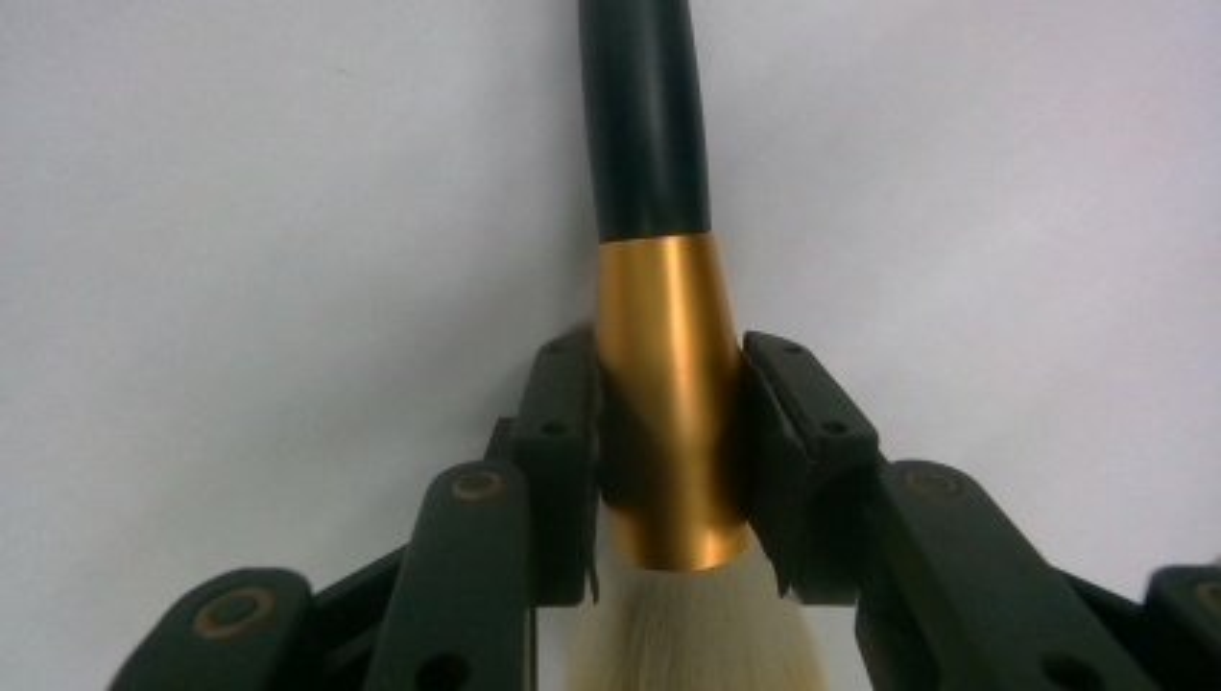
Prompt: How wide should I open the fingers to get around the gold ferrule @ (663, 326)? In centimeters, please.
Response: 1.8 cm

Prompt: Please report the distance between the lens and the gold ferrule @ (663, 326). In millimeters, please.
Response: 81 mm

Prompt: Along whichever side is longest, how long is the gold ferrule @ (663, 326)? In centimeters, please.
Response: 4.4 cm

